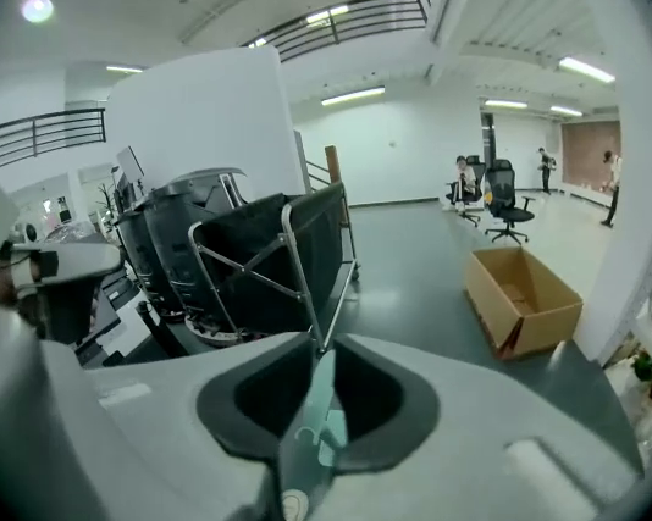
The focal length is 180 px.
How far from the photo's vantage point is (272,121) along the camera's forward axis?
1.133 meters

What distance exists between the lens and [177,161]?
1.350 m

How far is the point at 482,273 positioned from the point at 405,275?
2.123 ft

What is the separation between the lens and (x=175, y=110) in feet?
3.763

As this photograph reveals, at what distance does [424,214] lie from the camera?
2742mm

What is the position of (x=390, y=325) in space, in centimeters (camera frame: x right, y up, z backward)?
(37.8, -38.8, -104.8)

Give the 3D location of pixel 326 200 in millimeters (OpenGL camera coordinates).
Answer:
(3, 288, -858)

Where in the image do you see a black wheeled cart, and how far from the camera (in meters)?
[261,261], 0.635 meters

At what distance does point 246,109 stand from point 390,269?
5.853ft

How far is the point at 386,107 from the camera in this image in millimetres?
2792

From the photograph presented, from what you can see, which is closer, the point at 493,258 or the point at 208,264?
the point at 208,264

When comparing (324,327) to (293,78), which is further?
(293,78)

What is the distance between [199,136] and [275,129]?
0.749m

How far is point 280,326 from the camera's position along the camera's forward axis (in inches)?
32.59

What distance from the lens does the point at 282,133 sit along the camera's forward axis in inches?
46.23

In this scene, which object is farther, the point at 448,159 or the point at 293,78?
the point at 448,159

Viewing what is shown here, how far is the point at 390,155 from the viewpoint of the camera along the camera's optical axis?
3.214m

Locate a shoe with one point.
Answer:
[292, 510]

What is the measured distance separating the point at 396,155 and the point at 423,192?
3.022 feet
